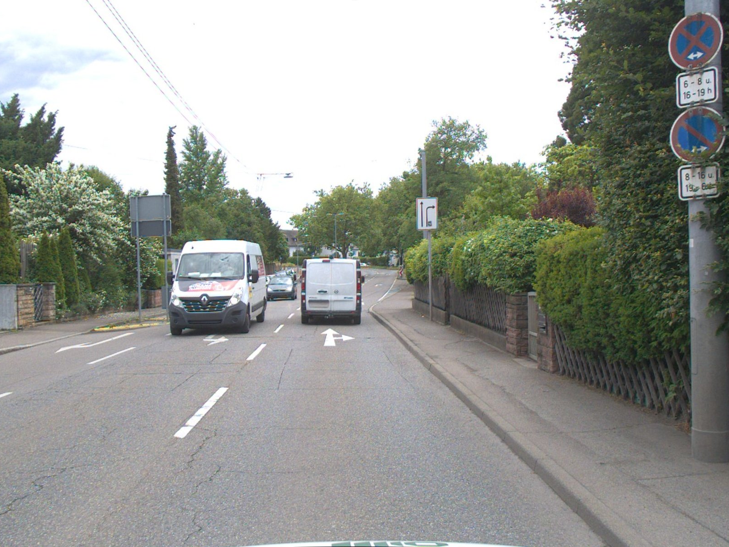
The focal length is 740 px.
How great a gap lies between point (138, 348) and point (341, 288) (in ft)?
25.0

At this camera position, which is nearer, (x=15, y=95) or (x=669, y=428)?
(x=669, y=428)

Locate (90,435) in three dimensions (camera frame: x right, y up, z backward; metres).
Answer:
(-2.50, -1.41, -6.69)

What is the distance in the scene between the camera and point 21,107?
35.6m

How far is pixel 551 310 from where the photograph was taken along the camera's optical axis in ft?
31.9

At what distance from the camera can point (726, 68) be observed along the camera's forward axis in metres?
6.31

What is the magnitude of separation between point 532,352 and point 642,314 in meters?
5.22

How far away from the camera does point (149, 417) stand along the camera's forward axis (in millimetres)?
7591

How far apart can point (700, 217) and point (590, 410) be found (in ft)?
8.44

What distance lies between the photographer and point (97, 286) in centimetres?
2849

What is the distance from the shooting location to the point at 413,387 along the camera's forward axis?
31.9 ft

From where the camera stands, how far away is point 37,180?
92.4ft

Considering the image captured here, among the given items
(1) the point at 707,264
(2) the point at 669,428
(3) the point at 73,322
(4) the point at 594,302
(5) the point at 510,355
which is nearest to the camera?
(1) the point at 707,264

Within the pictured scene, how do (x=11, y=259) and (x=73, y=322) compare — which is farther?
(x=73, y=322)

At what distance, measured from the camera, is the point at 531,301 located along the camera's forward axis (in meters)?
11.9

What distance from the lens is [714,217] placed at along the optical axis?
215 inches

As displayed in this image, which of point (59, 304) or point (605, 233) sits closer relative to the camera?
point (605, 233)

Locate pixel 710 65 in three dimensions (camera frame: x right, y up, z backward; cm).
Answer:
(303, 174, -650)

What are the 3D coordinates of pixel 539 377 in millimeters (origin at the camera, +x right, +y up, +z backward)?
(2298, -1298, -9701)

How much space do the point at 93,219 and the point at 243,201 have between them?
148 ft

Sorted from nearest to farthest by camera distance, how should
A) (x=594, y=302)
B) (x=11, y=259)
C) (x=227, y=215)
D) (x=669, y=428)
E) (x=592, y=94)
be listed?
(x=669, y=428), (x=592, y=94), (x=594, y=302), (x=11, y=259), (x=227, y=215)

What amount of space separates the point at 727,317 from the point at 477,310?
10.2m

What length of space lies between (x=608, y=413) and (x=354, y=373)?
15.3ft
